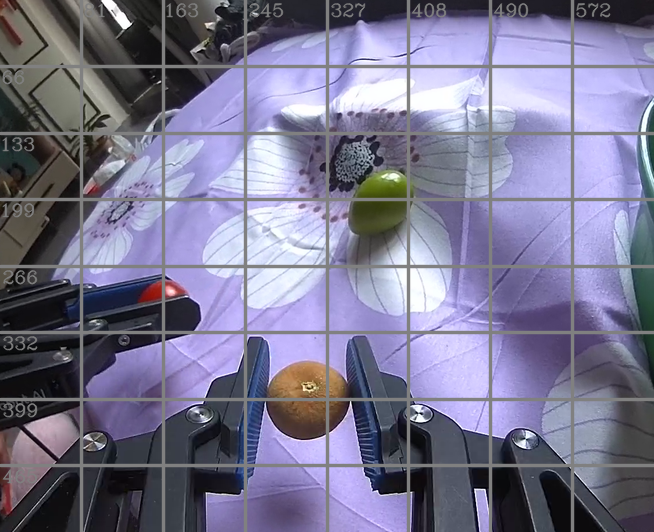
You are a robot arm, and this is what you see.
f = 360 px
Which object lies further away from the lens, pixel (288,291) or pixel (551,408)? Pixel (288,291).
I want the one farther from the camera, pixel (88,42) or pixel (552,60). Pixel (88,42).
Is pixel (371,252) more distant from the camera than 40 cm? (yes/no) No.
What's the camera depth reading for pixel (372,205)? Around 20.8 cm.
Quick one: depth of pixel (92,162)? Around 183.9 cm.
